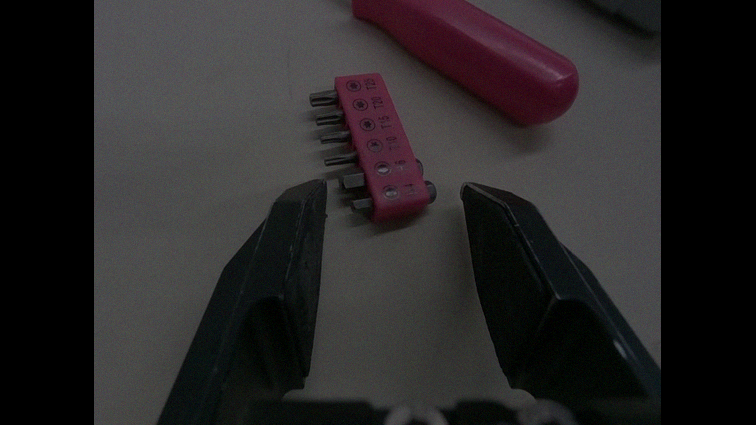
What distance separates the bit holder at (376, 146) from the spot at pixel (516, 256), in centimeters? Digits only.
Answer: 5.4
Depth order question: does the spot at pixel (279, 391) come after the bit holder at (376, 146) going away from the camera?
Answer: no
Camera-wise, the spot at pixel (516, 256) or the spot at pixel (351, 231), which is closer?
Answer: spot at pixel (516, 256)
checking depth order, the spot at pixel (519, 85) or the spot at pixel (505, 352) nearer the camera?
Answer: spot at pixel (505, 352)
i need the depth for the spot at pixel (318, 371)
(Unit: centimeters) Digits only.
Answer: 8.0
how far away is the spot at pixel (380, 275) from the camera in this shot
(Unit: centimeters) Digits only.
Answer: 9.6
